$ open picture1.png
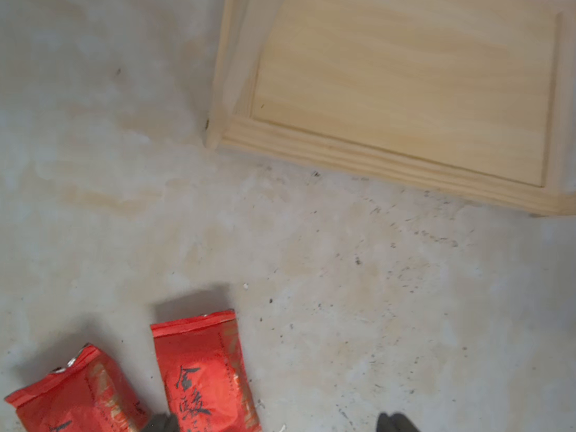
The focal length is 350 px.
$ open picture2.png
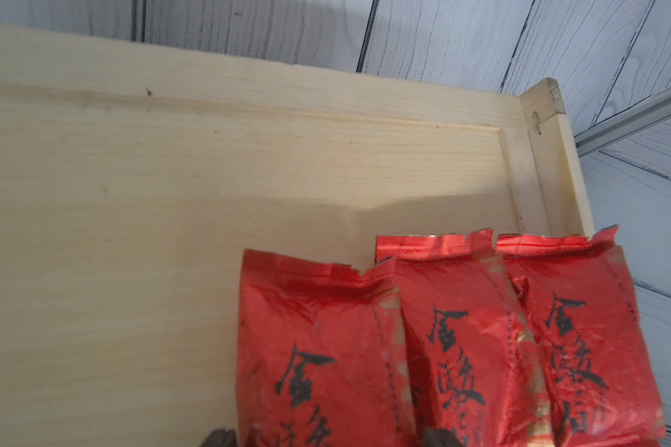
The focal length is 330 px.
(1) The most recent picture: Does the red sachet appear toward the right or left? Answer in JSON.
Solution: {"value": "right"}
